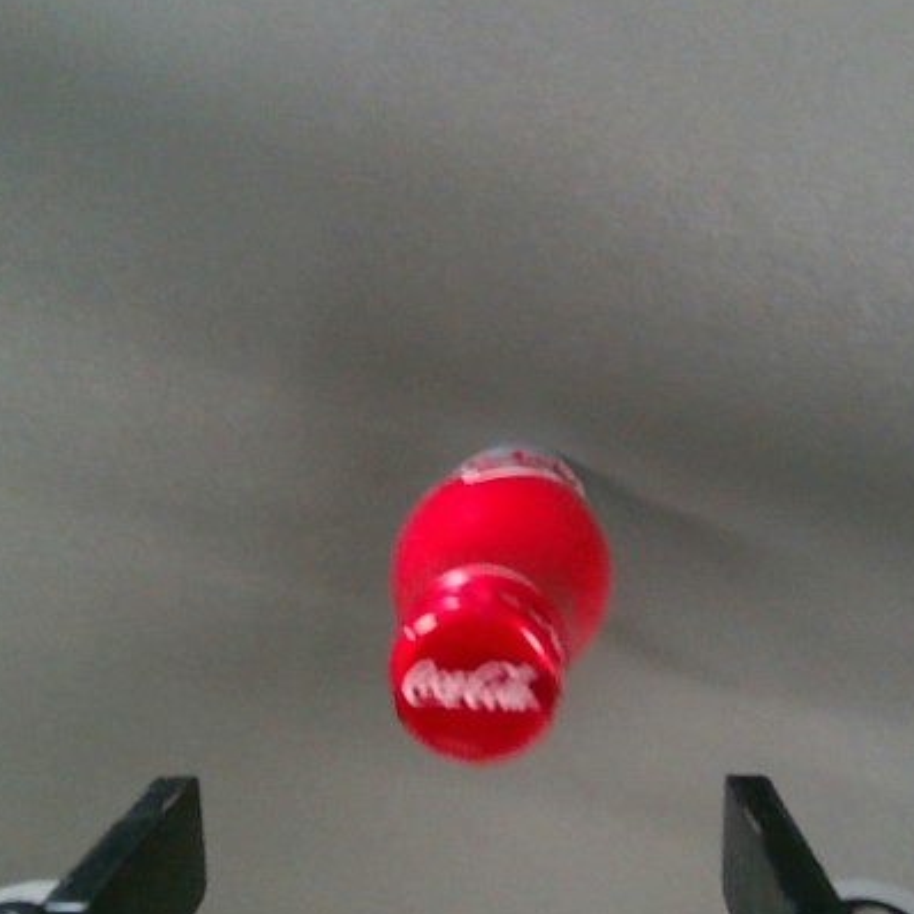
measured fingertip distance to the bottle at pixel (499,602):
0.037 m
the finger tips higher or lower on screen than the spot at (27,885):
higher
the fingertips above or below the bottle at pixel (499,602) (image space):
below
